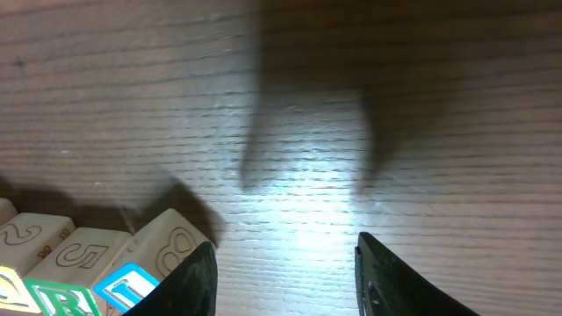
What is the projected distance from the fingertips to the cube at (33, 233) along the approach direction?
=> 1.1 in
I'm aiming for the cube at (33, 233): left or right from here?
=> Left
